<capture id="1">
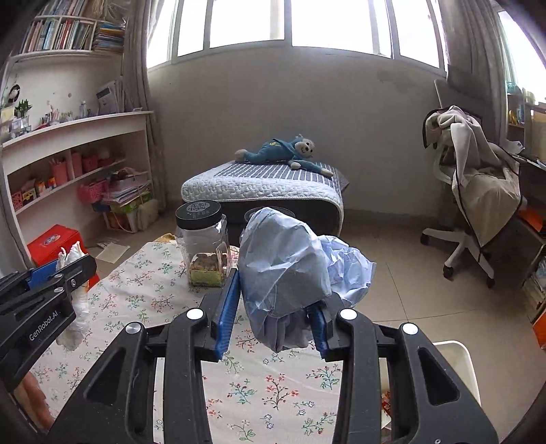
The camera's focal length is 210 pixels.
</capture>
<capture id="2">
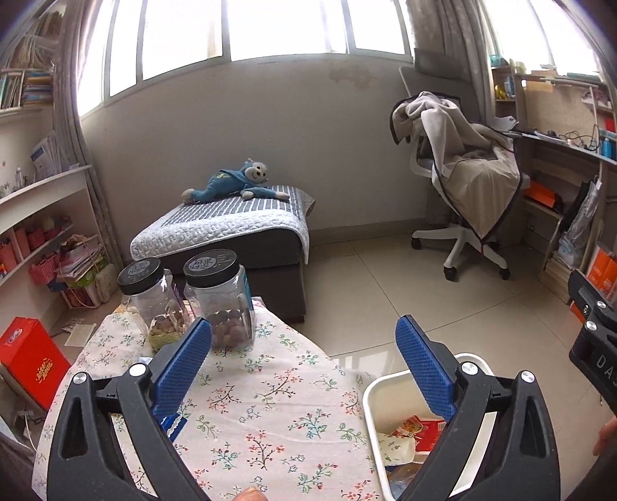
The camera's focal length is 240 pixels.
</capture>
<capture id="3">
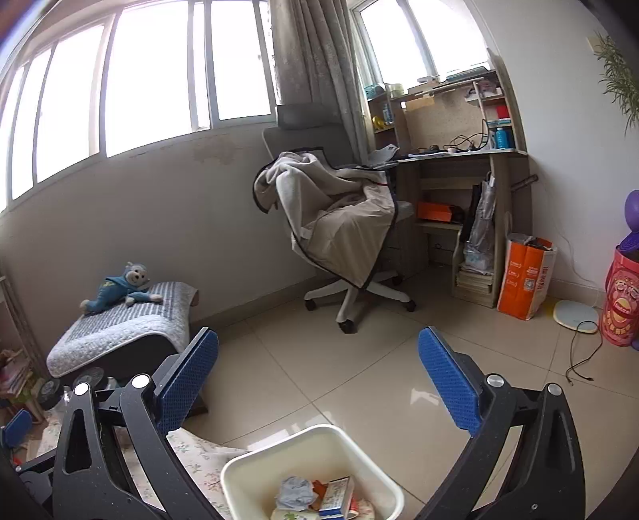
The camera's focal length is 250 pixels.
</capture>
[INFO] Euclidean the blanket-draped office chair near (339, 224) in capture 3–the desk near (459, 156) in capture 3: 25 inches
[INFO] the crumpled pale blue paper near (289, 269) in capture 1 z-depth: 4 inches
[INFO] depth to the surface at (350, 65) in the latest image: 44 inches
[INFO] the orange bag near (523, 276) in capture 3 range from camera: 29 inches
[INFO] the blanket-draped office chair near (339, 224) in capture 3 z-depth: 33 inches
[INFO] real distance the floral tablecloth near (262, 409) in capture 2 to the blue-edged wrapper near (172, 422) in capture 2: 6 inches
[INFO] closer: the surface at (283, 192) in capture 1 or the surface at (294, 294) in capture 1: The surface at (294, 294) in capture 1
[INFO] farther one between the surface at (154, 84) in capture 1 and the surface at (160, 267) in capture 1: The surface at (154, 84) in capture 1
